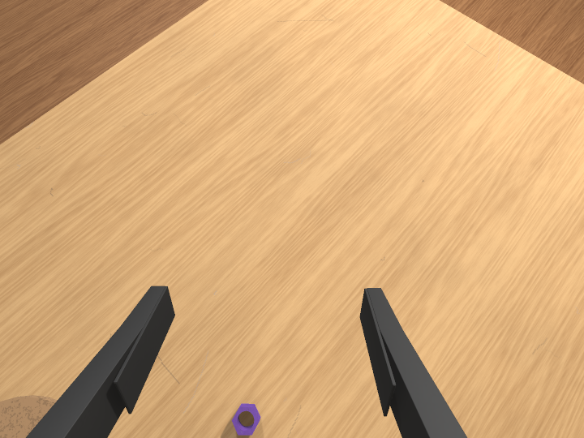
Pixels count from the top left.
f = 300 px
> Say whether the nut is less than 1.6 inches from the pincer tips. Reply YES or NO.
NO
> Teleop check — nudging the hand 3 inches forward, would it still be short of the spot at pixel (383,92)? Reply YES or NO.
YES
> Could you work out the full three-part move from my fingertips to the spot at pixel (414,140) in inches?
3.9 inches to the right, then 0.8 inches up, then 5.7 inches forward
